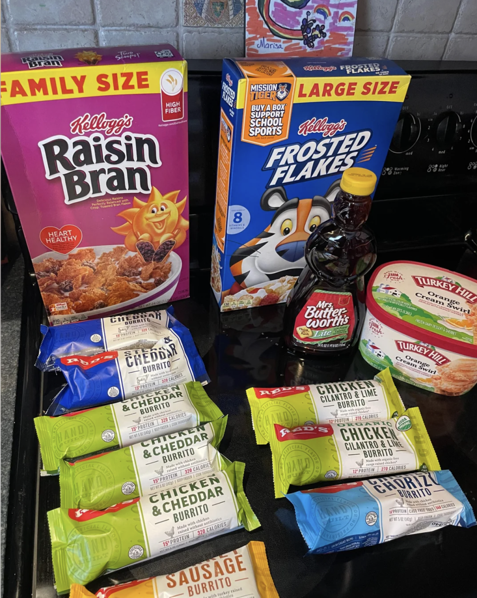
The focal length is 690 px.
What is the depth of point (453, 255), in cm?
100.5
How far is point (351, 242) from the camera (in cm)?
78.8
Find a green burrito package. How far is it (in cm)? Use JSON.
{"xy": [146, 526], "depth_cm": 66.6}
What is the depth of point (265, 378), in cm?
81.6
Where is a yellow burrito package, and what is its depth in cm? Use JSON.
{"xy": [350, 450], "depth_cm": 73.3}
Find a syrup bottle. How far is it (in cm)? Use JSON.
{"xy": [335, 274], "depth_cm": 79.4}
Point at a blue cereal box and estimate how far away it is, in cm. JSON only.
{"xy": [291, 161], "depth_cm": 78.2}
